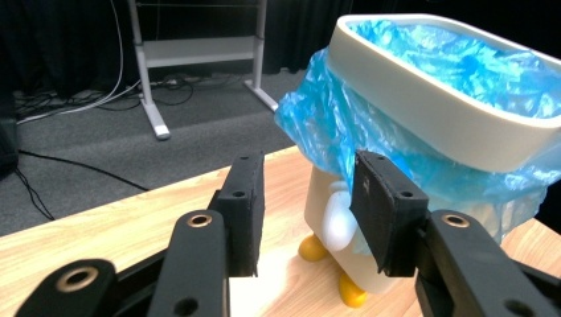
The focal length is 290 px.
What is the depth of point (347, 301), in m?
0.361
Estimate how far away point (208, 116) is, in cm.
175.4
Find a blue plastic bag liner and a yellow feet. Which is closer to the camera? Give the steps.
Blue plastic bag liner: pixel (332, 122), depth ≈ 21.1 cm
Yellow feet: pixel (312, 251), depth ≈ 40.1 cm
Compare the depths: 21.1 < 40.1
Closer to the camera: blue plastic bag liner
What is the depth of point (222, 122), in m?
1.735
